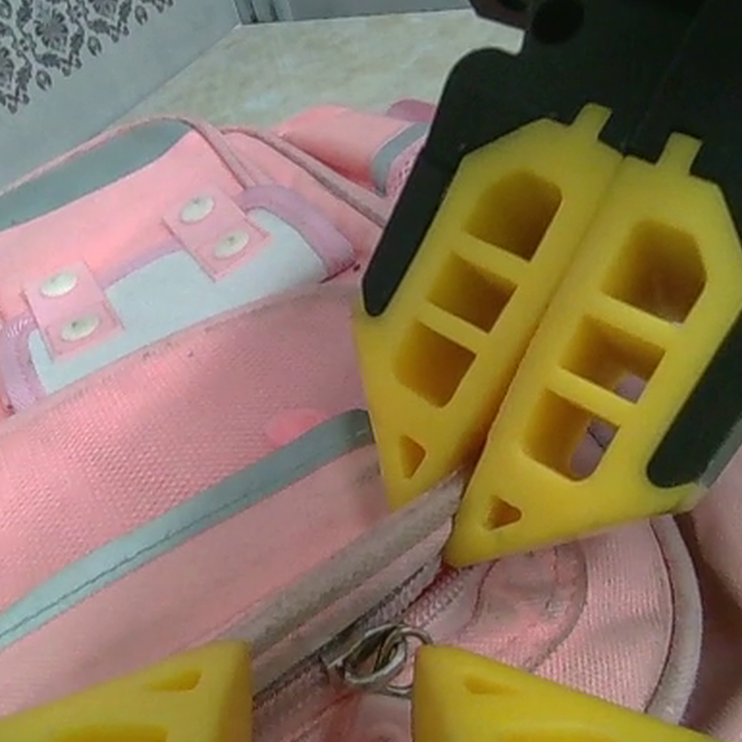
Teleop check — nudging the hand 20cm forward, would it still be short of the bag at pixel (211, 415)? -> no
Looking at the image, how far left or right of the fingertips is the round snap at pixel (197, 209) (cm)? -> It comes to 5.2cm left.
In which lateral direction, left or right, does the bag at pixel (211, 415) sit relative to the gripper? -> Left, no doubt.
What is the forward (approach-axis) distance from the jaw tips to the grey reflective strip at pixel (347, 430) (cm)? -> About 8.2cm along the axis.
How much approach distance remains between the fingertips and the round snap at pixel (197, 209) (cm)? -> That'd be 22.7cm.
